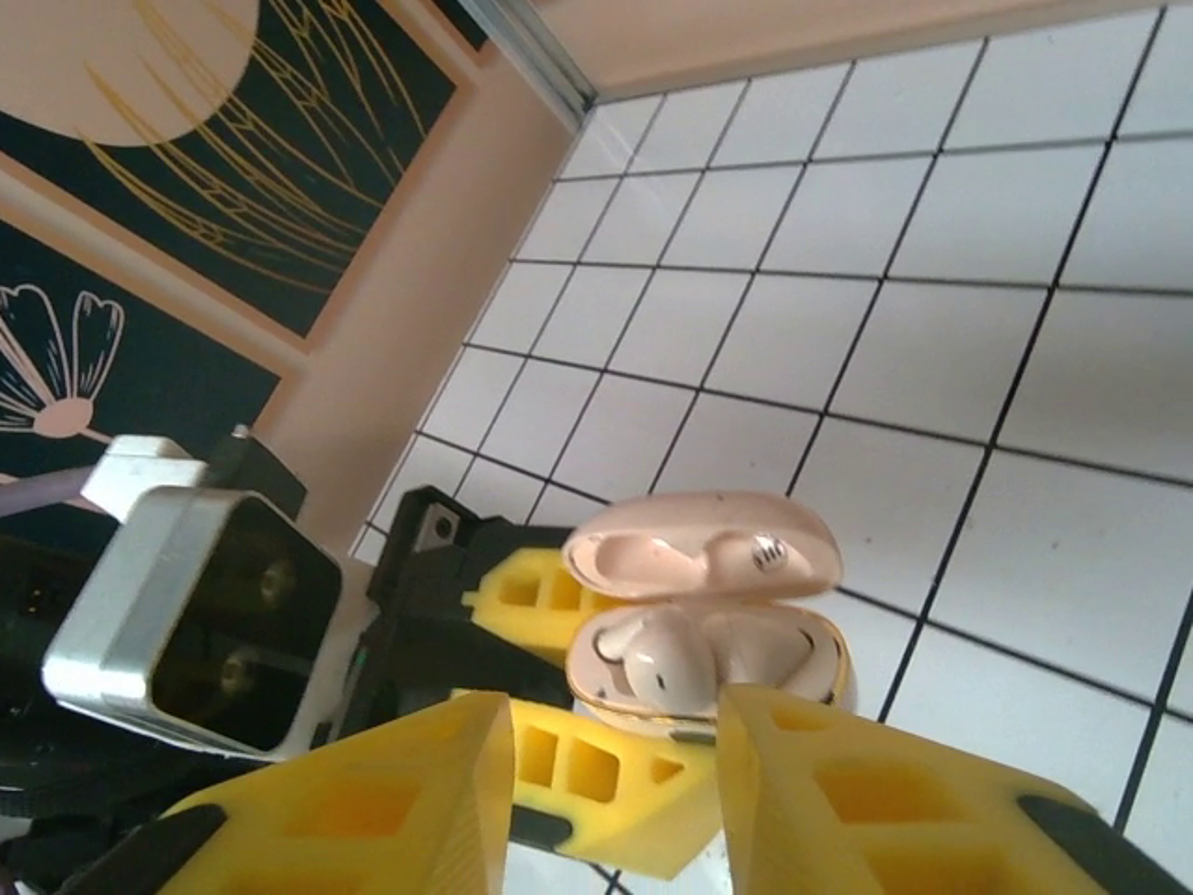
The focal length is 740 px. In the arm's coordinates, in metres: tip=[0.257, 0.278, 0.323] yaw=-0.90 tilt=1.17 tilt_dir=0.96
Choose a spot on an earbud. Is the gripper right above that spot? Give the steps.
Earbud: at (660, 644)
Where the gripper would land: (1045, 892)
Offset right in the image ≈ -0.008 m
Offset up in the image ≈ 0.022 m
Image right, in the arm's axes = (cos(yaw), sin(yaw)) = (cos(-0.90), sin(-0.90)) = (0.622, -0.783)
Image up, in the arm's axes = (-sin(yaw), cos(yaw)) = (0.783, 0.622)
Move = offset right * image right + offset up * image up = -0.008 * (0.622, -0.783) + 0.022 * (0.783, 0.622) = (0.012, 0.020) m
New position = tip + move = (0.257, 0.278) + (0.012, 0.020) = (0.269, 0.298) m
Distance to move = sqrt(0.012^2 + 0.020^2) = 0.023 m
Lined up (within 0.02 m)? 0.023 >= 0.02, so no
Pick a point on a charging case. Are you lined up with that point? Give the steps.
Charging case: at (727, 554)
Where the gripper would land: (1045, 892)
Offset right in the image ≈ 0.003 m
Offset up in the image ≈ 0.038 m
Image right, in the arm's axes = (cos(yaw), sin(yaw)) = (cos(-0.90), sin(-0.90)) = (0.622, -0.783)
Image up, in the arm's axes = (-sin(yaw), cos(yaw)) = (0.783, 0.622)
Move = offset right * image right + offset up * image up = 0.003 * (0.622, -0.783) + 0.038 * (0.783, 0.622) = (0.032, 0.021) m
New position = tip + move = (0.257, 0.278) + (0.032, 0.021) = (0.289, 0.299) m
Distance to move = sqrt(0.032^2 + 0.021^2) = 0.038 m
Lined up (within 0.02 m)? 0.038 >= 0.02, so no
